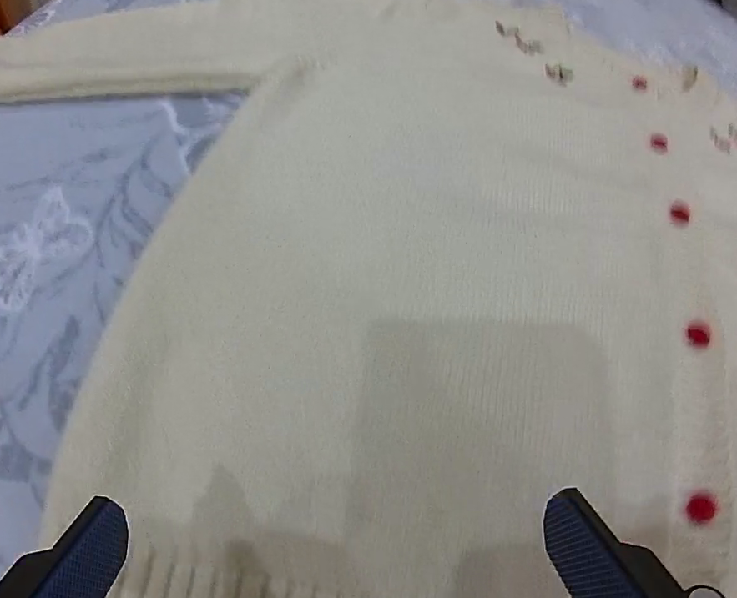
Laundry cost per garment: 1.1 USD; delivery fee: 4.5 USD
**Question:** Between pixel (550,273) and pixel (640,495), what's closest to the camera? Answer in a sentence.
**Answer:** I'd say pixel (640,495).

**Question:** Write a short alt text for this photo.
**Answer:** Cream knit cardigan laid flat beneath a gripper

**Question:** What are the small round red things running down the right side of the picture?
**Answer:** Buttons

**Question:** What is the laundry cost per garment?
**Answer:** 1.1 USD

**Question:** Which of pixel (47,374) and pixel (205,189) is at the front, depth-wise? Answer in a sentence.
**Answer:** Pretty sure it's pixel (47,374).

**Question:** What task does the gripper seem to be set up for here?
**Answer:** Probably handling or folding clothing

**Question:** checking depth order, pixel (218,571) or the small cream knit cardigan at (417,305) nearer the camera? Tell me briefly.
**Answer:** Pixel (218,571), it seems.

